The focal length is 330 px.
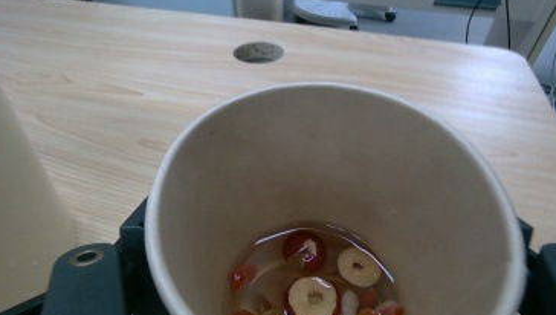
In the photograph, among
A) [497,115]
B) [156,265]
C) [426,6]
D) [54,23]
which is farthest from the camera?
[426,6]

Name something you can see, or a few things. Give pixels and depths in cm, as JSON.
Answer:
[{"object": "cup", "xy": [339, 173], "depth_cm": 12.2}]

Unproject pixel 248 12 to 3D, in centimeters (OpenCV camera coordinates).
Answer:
(-13.8, -67.3, 156.4)

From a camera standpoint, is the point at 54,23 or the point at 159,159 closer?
the point at 159,159

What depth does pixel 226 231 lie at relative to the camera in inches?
4.39

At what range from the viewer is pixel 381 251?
4.89 inches

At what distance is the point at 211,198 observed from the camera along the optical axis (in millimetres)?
96

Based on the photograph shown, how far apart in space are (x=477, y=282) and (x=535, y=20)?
4.848 feet

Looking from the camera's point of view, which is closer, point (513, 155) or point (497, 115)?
point (513, 155)

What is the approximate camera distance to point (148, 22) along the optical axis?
15.46 inches

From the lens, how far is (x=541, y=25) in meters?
1.16

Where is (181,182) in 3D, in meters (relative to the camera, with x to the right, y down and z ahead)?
(-0.024, 0.006, 0.082)

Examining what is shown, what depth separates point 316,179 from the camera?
0.416ft

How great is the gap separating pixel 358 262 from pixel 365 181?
0.03m

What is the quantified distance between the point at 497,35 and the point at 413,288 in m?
1.50

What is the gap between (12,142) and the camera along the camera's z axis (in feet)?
0.38

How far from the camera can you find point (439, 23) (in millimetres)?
1920

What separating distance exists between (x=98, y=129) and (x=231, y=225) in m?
0.17
